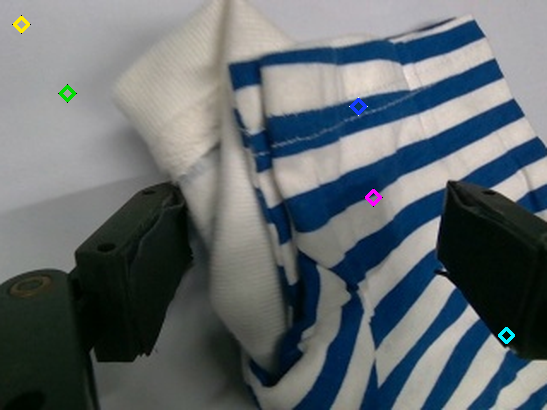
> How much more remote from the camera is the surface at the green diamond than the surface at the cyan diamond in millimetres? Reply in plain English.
Roughly 26 mm farther from the camera.
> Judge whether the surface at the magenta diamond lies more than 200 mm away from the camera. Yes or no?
No.
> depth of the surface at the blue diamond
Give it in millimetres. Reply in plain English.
Its depth is about 103 mm.
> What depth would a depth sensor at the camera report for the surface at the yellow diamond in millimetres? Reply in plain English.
Maybe 95 mm.
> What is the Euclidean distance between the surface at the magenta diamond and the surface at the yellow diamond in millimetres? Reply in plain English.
I get 102 mm.
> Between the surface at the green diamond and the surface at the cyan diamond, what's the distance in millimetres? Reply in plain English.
Straight line: 116 mm.
